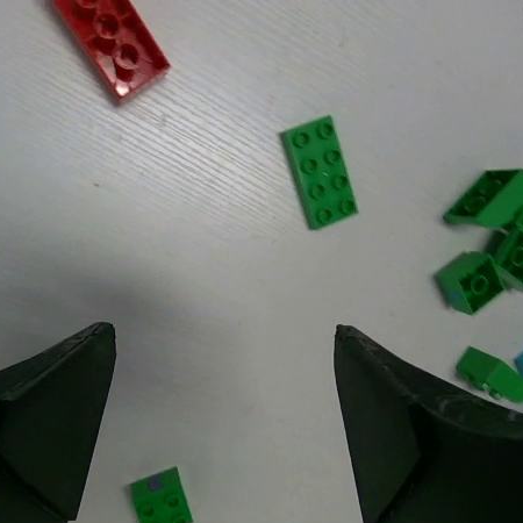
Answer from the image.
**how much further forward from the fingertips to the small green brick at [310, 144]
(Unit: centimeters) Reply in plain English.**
Around 15.7 cm to go.

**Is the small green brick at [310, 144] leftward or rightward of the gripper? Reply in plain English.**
Looks like right.

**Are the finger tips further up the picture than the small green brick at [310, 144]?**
No.

